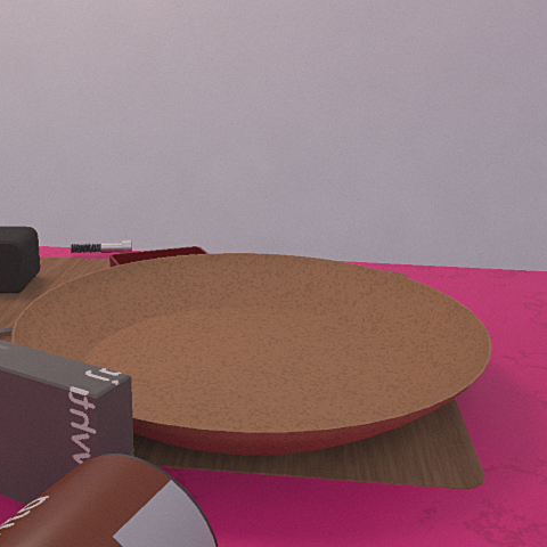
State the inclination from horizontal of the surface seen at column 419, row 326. 39°.
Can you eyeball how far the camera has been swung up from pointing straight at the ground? 73°.
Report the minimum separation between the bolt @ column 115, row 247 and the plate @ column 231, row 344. 11cm.
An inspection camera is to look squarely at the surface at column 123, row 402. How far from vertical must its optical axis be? 90°.
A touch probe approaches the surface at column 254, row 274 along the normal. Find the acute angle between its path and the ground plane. 47°.
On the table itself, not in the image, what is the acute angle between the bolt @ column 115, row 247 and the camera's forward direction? 79°.
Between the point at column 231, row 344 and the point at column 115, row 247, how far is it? 20cm.
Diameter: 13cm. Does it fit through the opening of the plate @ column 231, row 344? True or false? True.
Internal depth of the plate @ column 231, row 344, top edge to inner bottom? 3cm.
